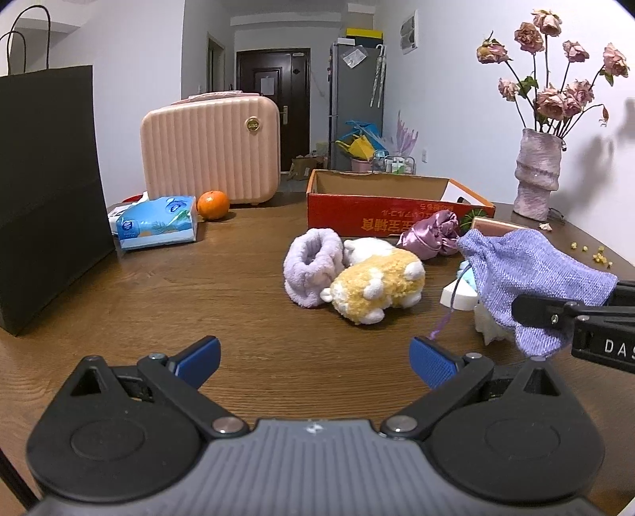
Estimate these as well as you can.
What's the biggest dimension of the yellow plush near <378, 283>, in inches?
That's around 3.8 in.
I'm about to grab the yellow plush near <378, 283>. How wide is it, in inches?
About 2.0 in across.
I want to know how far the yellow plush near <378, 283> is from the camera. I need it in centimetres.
Close to 26.7 cm.
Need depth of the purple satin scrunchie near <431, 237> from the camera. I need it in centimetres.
That's 37.8 cm.
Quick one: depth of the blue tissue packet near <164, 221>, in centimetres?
Depth: 42.7 cm.
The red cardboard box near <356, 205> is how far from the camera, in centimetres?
45.5 cm.
